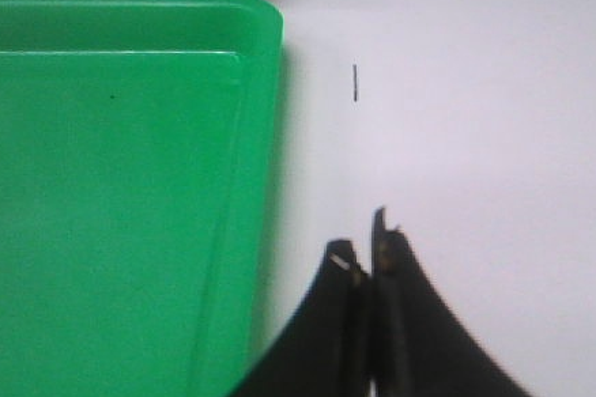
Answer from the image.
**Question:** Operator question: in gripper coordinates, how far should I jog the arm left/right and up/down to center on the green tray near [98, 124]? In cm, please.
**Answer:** Move the gripper 14.0 centimeters left and 6.3 centimeters down.

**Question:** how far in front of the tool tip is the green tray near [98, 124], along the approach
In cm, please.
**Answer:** Roughly 22.9 centimeters.

